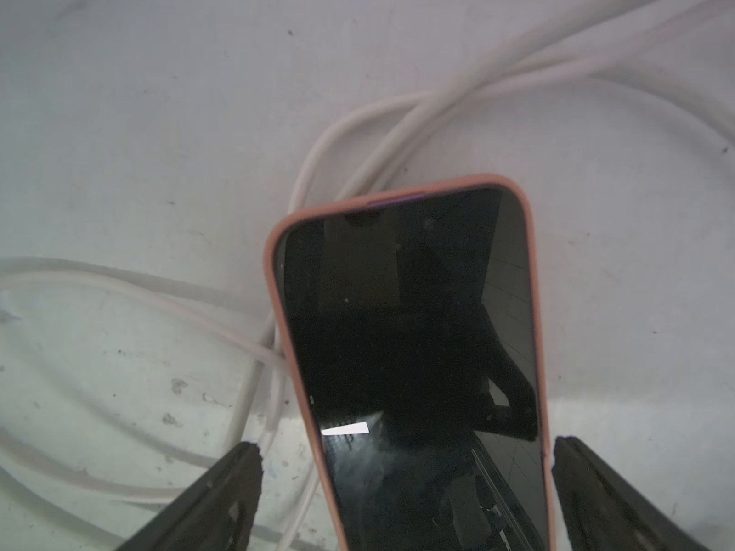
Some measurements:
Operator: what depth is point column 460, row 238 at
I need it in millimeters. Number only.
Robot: 75
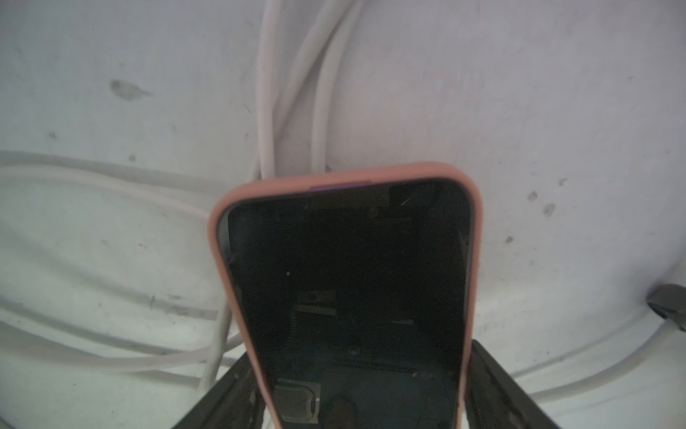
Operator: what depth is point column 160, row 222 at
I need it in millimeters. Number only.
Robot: 77
